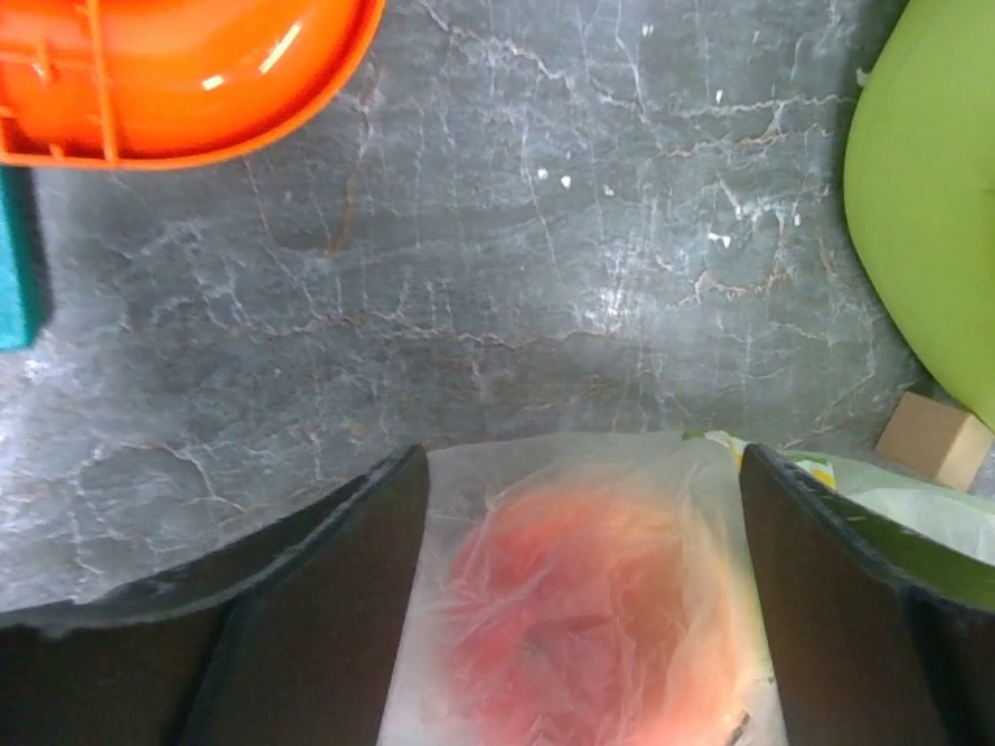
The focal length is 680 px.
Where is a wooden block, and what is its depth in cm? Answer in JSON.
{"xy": [936, 439], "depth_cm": 27.1}
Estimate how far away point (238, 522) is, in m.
0.158
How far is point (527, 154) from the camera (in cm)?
16.8
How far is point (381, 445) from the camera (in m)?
0.171
